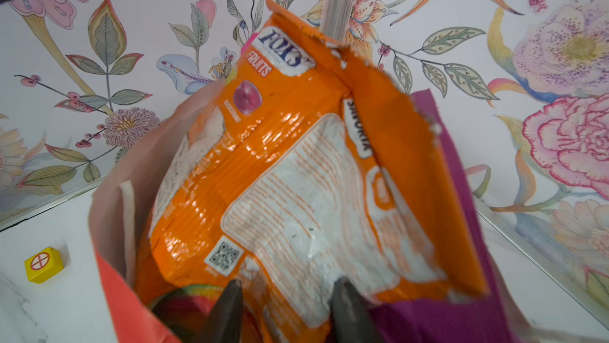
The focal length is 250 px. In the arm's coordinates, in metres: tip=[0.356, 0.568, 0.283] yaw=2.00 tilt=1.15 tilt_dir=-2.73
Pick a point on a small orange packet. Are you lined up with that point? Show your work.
Small orange packet: pixel (343, 144)
Spot straight below the gripper: (287, 296)
Error right in the image ≈ 0.018 m
Error up in the image ≈ 0.039 m
Image right, in the arm's axes = (cos(yaw), sin(yaw)) = (cos(2.00), sin(2.00)) = (-0.416, 0.909)
Image up, in the arm's axes = (-sin(yaw), cos(yaw)) = (-0.909, -0.416)
Move = error right × image right + error up × image up = 0.018 × (-0.416, 0.909) + 0.039 × (-0.909, -0.416) = (-0.043, 0.000) m
Goal = tip + move = (0.356, 0.568) + (-0.043, 0.000) = (0.313, 0.568) m
Distance to move = √((-0.043)² + 0.000²) = 0.043 m
Lined up (within 0.02 m)? 0.043 ≥ 0.02, so no
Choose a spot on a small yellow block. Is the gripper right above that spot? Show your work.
Small yellow block: pixel (44, 264)
Spot straight below the gripper: (287, 296)
Error right in the image ≈ -0.300 m
Error up in the image ≈ 0.073 m
Image right, in the arm's axes = (cos(yaw), sin(yaw)) = (cos(2.00), sin(2.00)) = (-0.416, 0.909)
Image up, in the arm's axes = (-sin(yaw), cos(yaw)) = (-0.909, -0.416)
Move = error right × image right + error up × image up = -0.300 × (-0.416, 0.909) + 0.073 × (-0.909, -0.416) = (0.058, -0.303) m
Goal = tip + move = (0.356, 0.568) + (0.058, -0.303) = (0.414, 0.265) m
Distance to move = √(0.058² + (-0.303)²) = 0.309 m
Lined up (within 0.02 m)? 0.309 ≥ 0.02, so no
